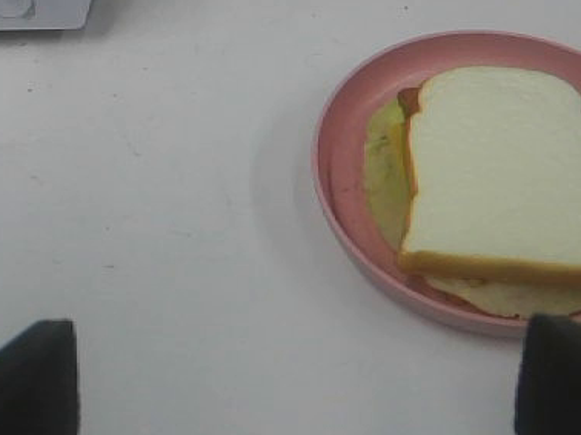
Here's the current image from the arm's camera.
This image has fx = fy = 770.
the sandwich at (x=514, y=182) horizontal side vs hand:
right
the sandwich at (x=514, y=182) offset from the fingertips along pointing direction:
25 centimeters
